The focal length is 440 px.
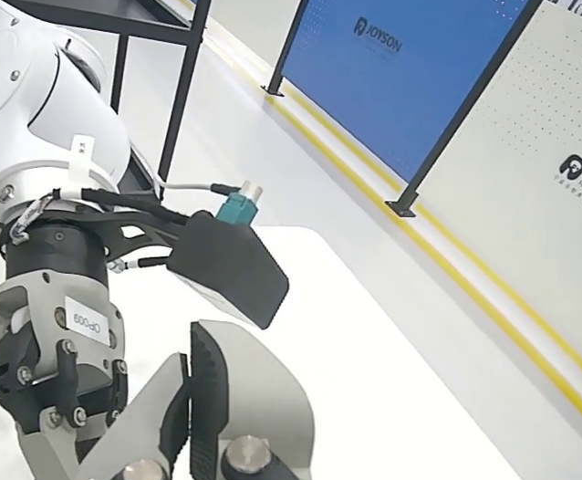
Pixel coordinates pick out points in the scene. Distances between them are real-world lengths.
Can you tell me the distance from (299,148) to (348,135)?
0.772 feet

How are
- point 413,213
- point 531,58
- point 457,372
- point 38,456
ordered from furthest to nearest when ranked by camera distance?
point 413,213, point 531,58, point 457,372, point 38,456

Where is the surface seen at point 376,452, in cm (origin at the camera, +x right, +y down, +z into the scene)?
(8.8, 21.8, 45.0)

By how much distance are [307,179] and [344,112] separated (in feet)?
1.31

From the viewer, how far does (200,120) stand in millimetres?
2081

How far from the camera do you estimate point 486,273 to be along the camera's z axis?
1.90 m

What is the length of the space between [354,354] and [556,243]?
1.45 metres

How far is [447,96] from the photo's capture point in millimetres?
1948

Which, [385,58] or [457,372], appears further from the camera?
[385,58]

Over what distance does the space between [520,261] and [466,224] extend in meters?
0.24

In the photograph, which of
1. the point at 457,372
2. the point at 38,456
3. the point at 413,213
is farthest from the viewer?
the point at 413,213

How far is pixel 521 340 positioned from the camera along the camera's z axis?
1.73 metres

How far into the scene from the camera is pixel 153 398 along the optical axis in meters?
0.10

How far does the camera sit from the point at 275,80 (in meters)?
2.49

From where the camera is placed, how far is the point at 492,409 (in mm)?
1425

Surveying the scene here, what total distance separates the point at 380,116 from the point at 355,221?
0.50m

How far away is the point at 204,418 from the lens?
9.8cm

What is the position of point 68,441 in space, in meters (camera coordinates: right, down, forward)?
(-0.093, 0.083, 0.163)

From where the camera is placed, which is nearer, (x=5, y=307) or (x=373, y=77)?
(x=5, y=307)

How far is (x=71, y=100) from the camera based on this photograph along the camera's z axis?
254 mm

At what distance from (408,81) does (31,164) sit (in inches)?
78.86

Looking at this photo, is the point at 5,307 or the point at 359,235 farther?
the point at 359,235

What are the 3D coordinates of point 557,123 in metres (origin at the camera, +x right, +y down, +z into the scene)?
(0.868, -0.373, 1.694)
